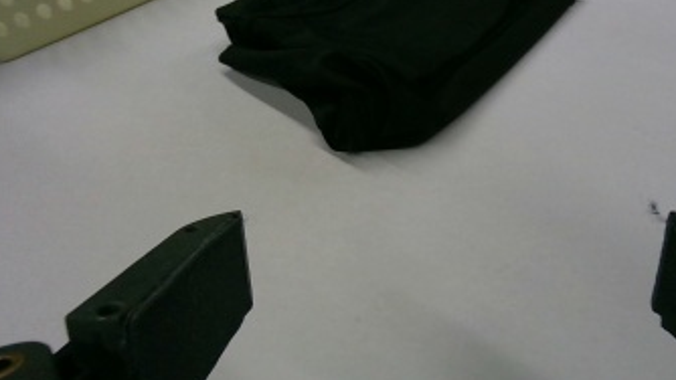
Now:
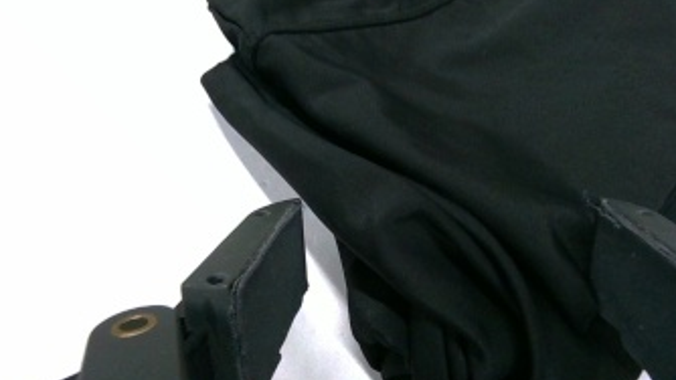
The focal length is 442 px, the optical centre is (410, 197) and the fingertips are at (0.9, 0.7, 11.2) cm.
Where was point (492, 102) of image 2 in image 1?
[380, 36]
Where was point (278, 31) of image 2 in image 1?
[263, 19]
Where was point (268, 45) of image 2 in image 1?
[259, 23]
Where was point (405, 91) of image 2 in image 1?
[331, 35]
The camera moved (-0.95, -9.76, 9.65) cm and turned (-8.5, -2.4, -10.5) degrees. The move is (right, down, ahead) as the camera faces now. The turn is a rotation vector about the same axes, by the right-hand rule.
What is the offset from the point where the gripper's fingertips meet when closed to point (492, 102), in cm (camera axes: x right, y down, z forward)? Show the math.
Match in image 1: (380, 36)
Lens distortion: small
Corrected for the turn = (380, 36) rotated by (8.5, 2.4, 10.5) degrees = (435, -44)
Disparity in y = -44 − 102 = -146 px
Pixels from centre = -44 − 197 = -241 px
Depth = (focal length × move down − pixels from centre × move ahead) / disparity = (442 × (-9.76) − (-241) × 9.65) / (-146) = (-4313.92 − (-2325.65)) / (-146) = -1988.27 / (-146) = 13.6 cm
Right of the camera = (x − centre x) × depth / focal length = (492 − 410) × 13.6 / 442 = 2.5 cm
Down from the camera = (y − centre y) × depth / focal length = (102 − 197) × 13.6 / 442 = -2.9 cm
Offset = (right, down, depth) − fingertips = (2.5, -2.9, 13.6) − (0.9, 0.7, 11.2) = (1.6, -3.6, 2.4) cm
If I closed now, would that point be between the fingertips? no
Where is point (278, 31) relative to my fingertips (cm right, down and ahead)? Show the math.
Match in image 1: (263, 19)
Lens distortion: small
Corrected for the turn = (263, 19) rotated by (8.5, 2.4, 10.5) degrees = (316, -84)
Disparity in y = -84 − 31 = -115 px
Pixels from centre = -84 − 197 = -281 px
Depth = (focal length × move down − pixels from centre × move ahead) / disparity = (442 × (-9.76) − (-281) × 9.65) / (-115) = (-4313.92 − (-2711.65)) / (-115) = -1602.27 / (-115) = 13.9 cm
Right of the camera = (x − centre x) × depth / focal length = (278 − 410) × 13.9 / 442 = -4.2 cm
Down from the camera = (y − centre y) × depth / focal length = (31 − 197) × 13.9 / 442 = -5.2 cm
Offset = (right, down, depth) − fingertips = (-4.2, -5.2, 13.9) − (0.9, 0.7, 11.2) = (-5.1, -5.9, 2.7) cm
If I closed now, would that point be between the fingertips? no
